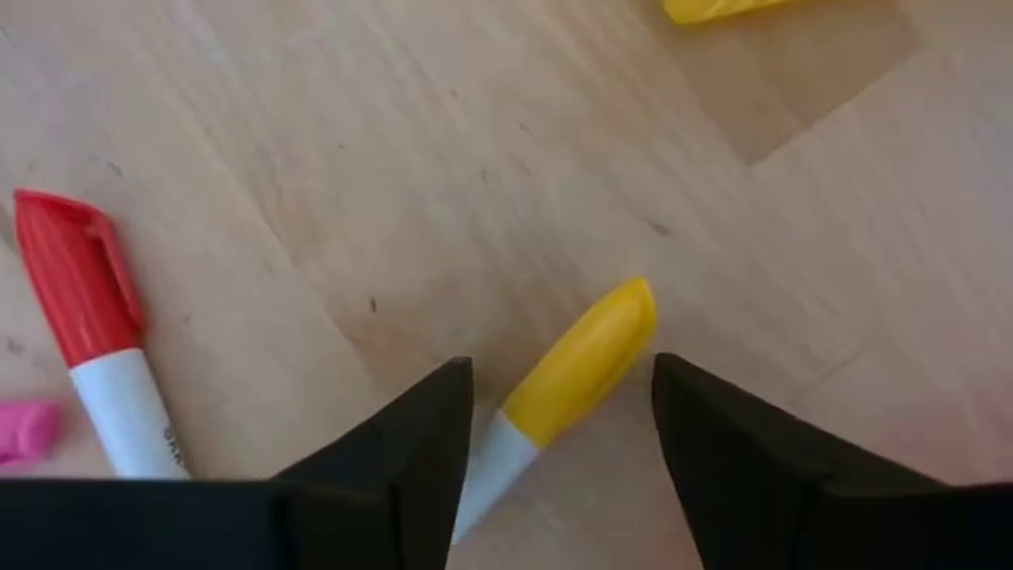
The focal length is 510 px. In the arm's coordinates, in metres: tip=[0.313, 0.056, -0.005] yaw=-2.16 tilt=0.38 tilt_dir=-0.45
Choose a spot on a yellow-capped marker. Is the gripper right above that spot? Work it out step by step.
Yellow-capped marker: at (573, 372)
Spot straight below the gripper: (559, 373)
Offset right in the picture: about 0.004 m
Offset up in the picture: about 0.000 m
Picture right, in the arm's axes = (cos(yaw), sin(yaw)) = (cos(-2.16), sin(-2.16)) = (-0.556, -0.831)
Picture up, in the arm's axes = (-sin(yaw), cos(yaw)) = (0.831, -0.556)
Move = offset right * picture right + offset up * picture up = 0.004 * (-0.556, -0.831) + 0.000 * (0.831, -0.556) = (-0.002, -0.003) m
New position = tip + move = (0.313, 0.056) + (-0.002, -0.003) = (0.311, 0.053) m
Length of the move = sqrt((-0.002)^2 + (-0.003)^2) = 0.004 m
Lined up (within 0.02 m)? 0.004 < 0.02, so yes
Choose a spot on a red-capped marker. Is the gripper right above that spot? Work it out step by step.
Red-capped marker: at (92, 330)
Spot straight below the gripper: (559, 373)
Offset right in the picture: about -0.096 m
Offset up in the picture: about 0.009 m
Picture right, in the arm's axes = (cos(yaw), sin(yaw)) = (cos(-2.16), sin(-2.16)) = (-0.556, -0.831)
Picture up, in the arm's axes = (-sin(yaw), cos(yaw)) = (0.831, -0.556)
Move = offset right * picture right + offset up * picture up = -0.096 * (-0.556, -0.831) + 0.009 * (0.831, -0.556) = (0.061, 0.075) m
New position = tip + move = (0.313, 0.056) + (0.061, 0.075) = (0.374, 0.131) m
Length of the move = sqrt(0.061^2 + 0.075^2) = 0.097 m
Lined up (within 0.02 m)? 0.097 >= 0.02, so no
